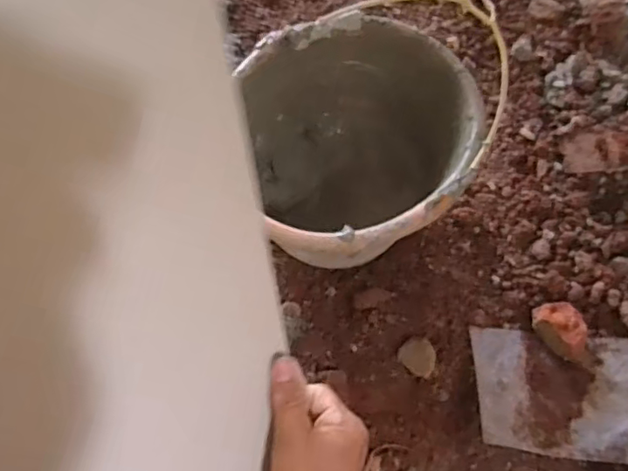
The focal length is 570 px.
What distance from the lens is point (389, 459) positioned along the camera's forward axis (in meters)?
0.607

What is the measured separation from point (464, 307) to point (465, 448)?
160 mm

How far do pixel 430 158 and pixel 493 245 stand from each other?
0.490 ft

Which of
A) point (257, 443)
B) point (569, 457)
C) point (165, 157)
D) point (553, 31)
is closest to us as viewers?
point (165, 157)

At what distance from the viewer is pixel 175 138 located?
34.1cm

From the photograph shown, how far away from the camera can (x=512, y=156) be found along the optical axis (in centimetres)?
81.1

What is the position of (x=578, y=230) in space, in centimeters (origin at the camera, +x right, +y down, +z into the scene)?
(33.9, -0.7, 74.3)

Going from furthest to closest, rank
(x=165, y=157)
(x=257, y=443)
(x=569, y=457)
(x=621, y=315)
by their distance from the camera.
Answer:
1. (x=621, y=315)
2. (x=569, y=457)
3. (x=257, y=443)
4. (x=165, y=157)

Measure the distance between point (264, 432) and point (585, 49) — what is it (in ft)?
2.641

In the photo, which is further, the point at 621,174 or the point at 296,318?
the point at 621,174

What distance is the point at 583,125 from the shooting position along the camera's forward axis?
0.778 metres

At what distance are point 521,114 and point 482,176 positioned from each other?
129mm

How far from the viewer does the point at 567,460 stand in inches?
24.79

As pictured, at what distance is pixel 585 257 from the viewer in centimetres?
72.2

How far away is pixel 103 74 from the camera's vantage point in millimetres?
309

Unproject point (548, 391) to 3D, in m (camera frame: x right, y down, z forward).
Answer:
(0.262, 0.174, 0.653)

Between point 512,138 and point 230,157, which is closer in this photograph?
point 230,157

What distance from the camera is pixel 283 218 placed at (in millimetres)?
705

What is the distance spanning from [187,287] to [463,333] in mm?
416

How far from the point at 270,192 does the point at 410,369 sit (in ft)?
0.883

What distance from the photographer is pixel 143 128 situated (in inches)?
12.95

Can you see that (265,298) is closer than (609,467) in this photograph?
Yes

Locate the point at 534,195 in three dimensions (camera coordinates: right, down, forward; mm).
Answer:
(295, -54, 774)
